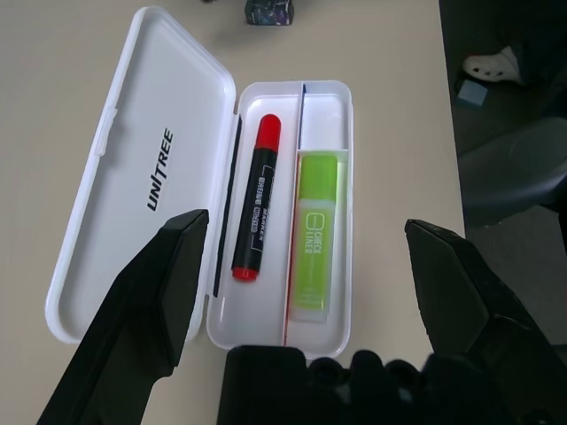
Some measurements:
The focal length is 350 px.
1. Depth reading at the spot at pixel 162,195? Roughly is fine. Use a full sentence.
The spot at pixel 162,195 lies at roughly 21 centimeters from the camera.
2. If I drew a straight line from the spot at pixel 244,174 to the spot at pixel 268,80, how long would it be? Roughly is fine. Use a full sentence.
The estimated distance from the spot at pixel 268,80 to the spot at pixel 244,174 is 9 centimeters.
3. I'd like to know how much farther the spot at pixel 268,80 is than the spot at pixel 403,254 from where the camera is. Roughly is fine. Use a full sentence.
The spot at pixel 268,80 is farther from the camera than the spot at pixel 403,254 by 7 centimeters.
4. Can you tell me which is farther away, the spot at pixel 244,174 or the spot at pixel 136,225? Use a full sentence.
Depth comparison of the spot at pixel 244,174 and the spot at pixel 136,225: the farther is the spot at pixel 244,174.
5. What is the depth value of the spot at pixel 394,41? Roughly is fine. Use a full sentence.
Judging by eye, the spot at pixel 394,41 is 29 centimeters from the camera.
